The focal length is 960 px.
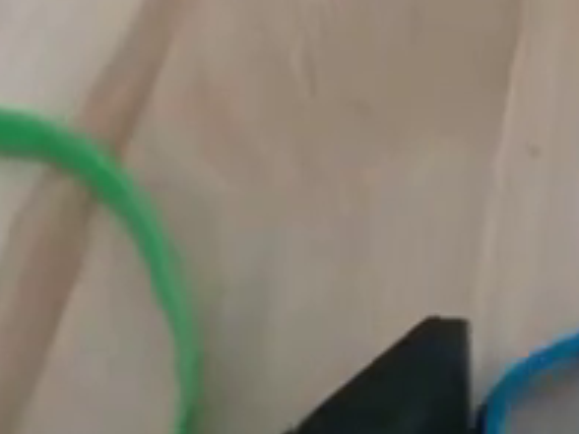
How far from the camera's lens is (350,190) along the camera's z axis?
0.120 m

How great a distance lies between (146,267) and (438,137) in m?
0.039

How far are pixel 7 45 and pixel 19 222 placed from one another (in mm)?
27

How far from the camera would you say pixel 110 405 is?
0.373ft

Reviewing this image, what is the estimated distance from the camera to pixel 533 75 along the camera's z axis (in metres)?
0.122

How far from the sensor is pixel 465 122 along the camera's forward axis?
0.397 feet

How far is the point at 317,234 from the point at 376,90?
2.1 centimetres

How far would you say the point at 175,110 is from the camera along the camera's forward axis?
0.129 metres

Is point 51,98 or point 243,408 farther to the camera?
point 51,98

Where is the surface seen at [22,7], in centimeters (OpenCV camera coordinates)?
(-3.5, -2.9, 13.9)

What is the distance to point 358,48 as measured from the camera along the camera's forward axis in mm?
128

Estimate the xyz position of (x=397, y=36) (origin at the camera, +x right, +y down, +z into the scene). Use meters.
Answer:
(0.015, -0.024, 0.128)

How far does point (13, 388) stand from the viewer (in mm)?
117

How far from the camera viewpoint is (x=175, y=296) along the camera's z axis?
0.380 ft

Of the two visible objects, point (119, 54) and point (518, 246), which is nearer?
point (518, 246)

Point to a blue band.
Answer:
(553, 423)

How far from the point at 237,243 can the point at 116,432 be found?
0.083ft
